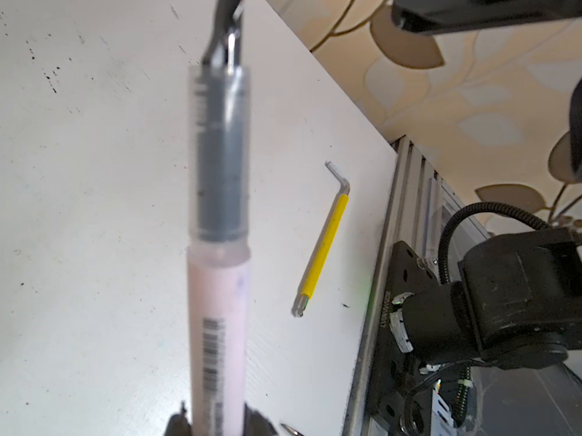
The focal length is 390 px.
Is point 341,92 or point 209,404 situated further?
point 341,92

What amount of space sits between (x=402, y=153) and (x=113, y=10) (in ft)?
1.392

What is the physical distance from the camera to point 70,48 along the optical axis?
0.872ft

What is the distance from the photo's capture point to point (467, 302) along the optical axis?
0.364 metres

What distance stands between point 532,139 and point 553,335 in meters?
0.370

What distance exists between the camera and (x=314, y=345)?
1.077ft

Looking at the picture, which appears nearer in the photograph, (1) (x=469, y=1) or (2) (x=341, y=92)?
(1) (x=469, y=1)

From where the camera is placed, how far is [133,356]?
0.219m

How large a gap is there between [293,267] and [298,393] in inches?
3.73

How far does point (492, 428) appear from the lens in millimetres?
460

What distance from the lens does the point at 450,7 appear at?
0.093 m

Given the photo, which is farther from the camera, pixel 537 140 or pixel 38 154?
pixel 537 140

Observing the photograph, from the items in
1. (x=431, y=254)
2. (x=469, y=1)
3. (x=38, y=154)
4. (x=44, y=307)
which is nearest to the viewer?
(x=469, y=1)

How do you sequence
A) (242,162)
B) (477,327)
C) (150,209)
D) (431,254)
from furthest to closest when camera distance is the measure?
(431,254)
(477,327)
(150,209)
(242,162)

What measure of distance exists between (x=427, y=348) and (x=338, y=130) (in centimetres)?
25.1

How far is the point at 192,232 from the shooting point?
0.210ft

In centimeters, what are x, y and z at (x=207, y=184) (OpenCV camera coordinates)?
(-1.4, -0.5, 6.2)

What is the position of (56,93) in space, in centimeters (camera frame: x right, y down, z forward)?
(-16.2, -8.0, 24.5)

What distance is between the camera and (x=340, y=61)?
599mm

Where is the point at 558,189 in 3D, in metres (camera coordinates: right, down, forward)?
(0.366, -0.039, 0.633)

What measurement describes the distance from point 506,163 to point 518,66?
0.132 metres

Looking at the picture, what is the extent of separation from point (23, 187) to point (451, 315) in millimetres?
340

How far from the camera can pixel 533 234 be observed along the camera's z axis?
341mm
